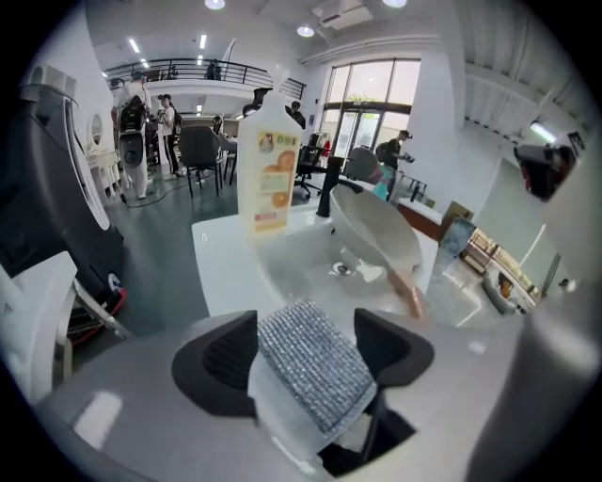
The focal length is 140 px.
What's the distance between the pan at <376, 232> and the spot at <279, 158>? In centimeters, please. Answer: 40.2
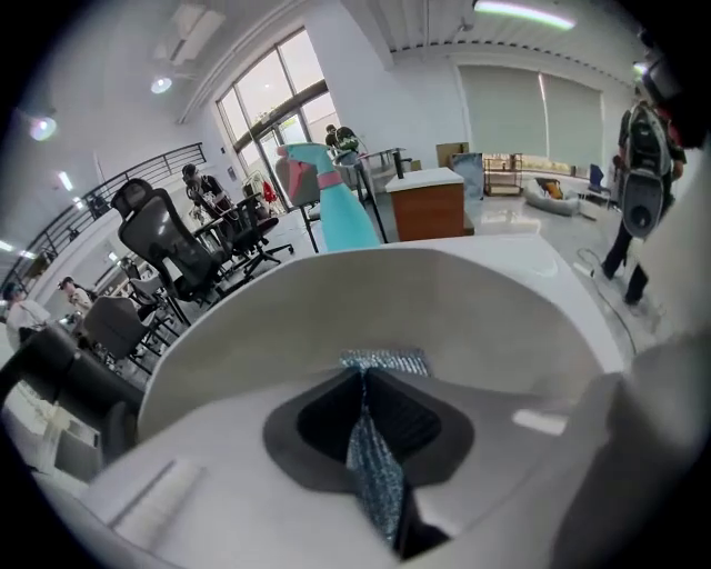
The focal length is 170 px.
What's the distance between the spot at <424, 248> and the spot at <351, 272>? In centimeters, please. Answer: 6.6
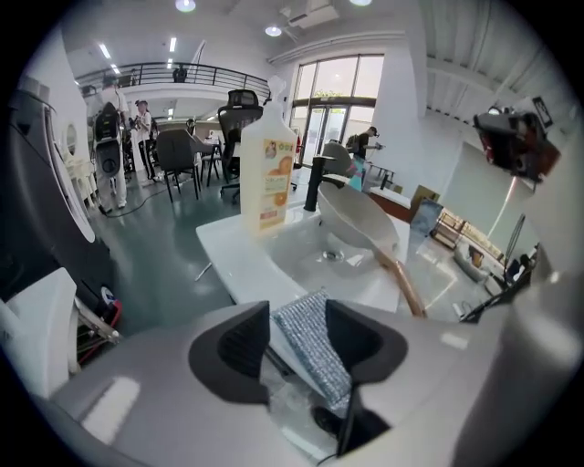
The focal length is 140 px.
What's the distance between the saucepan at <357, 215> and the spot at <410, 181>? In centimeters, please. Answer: 376.3
